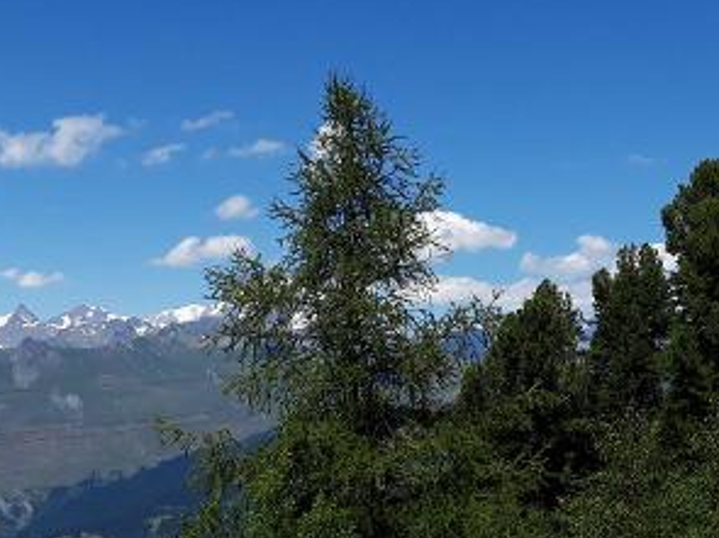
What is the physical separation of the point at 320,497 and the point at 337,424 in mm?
2692

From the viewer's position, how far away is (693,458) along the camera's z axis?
38.4 m

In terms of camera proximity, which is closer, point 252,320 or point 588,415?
point 252,320

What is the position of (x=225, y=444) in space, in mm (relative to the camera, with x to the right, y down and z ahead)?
(-3622, 4765, 28659)

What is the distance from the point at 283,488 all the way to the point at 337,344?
160 inches

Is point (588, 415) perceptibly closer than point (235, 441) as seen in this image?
No

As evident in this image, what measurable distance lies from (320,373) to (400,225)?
4663mm

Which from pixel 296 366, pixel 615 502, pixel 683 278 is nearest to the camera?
pixel 615 502

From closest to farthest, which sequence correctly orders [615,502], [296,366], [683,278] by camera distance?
[615,502], [296,366], [683,278]

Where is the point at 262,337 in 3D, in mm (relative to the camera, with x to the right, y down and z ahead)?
(-2657, 1877, 28935)

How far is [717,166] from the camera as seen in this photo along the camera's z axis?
72837 millimetres

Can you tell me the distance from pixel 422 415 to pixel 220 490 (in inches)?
231

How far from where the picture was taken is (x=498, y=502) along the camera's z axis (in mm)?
28836

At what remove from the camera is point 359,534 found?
26.6 meters

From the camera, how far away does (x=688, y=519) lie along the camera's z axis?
25256mm

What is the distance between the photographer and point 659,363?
70931 mm

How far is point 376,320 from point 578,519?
301 inches

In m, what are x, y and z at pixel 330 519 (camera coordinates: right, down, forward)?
(-0.67, 5.84, 24.40)

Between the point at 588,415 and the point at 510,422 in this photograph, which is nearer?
the point at 510,422

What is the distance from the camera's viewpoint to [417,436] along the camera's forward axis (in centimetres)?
2805

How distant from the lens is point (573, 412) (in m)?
69.0

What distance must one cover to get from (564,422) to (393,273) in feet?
135

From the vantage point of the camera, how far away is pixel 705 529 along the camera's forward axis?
26135 millimetres
